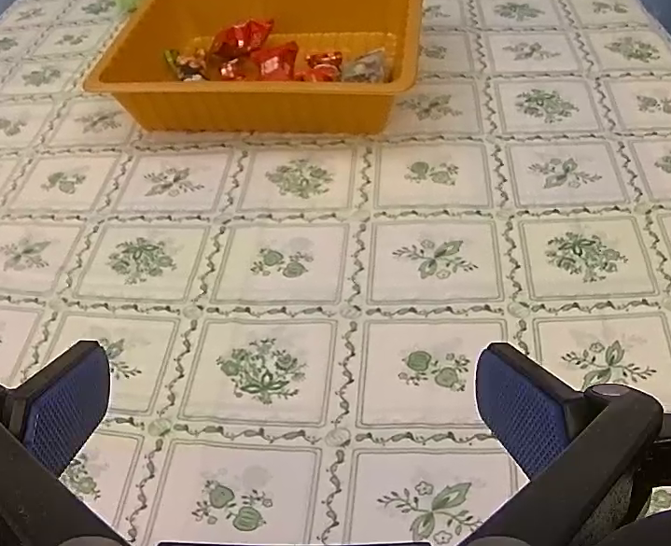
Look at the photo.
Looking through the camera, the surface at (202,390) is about 39.5 cm away.
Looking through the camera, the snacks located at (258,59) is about 59.6 cm away.
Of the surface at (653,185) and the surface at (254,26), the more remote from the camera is the surface at (254,26).
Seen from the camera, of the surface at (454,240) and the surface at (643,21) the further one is the surface at (643,21).
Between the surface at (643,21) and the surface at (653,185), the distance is 25.9 cm.
